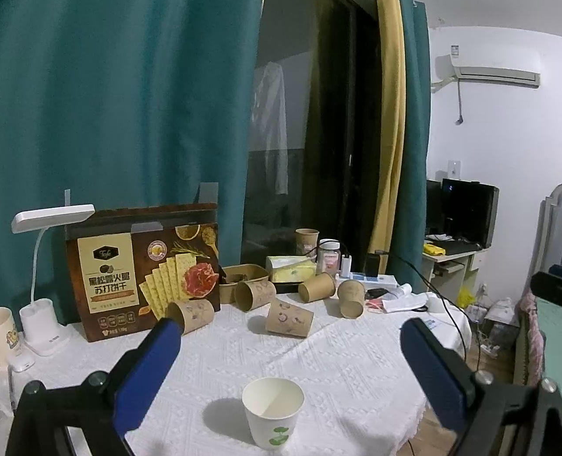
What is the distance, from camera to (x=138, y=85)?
49.5cm

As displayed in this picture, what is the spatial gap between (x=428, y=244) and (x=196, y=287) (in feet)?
4.169

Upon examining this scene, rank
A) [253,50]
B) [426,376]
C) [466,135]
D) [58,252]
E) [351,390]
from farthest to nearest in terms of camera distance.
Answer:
[466,135] > [253,50] > [58,252] > [351,390] > [426,376]

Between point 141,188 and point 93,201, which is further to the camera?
point 141,188

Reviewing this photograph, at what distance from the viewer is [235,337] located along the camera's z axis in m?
0.520

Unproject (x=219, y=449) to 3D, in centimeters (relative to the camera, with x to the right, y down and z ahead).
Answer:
(-8.2, 27.8, 24.8)

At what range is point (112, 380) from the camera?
62mm

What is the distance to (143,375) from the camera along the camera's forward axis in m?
0.074

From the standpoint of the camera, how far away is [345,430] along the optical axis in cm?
28.8

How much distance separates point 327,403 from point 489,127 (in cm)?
237.2

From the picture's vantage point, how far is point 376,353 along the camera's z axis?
468mm

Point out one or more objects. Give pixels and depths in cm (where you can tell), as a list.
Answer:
- white tablecloth [336, 382]: 39.1 cm
- white desk lamp [41, 322]
- cracker box [143, 273]: 49.0 cm
- white cup [273, 412]: 28.8 cm

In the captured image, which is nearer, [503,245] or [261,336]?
[261,336]

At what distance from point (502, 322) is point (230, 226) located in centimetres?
209.1

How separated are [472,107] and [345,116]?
1439 millimetres

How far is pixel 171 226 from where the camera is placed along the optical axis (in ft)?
1.703

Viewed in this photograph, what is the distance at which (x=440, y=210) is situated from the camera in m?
1.702

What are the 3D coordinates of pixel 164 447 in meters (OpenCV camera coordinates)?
(-0.153, 0.276, 0.234)
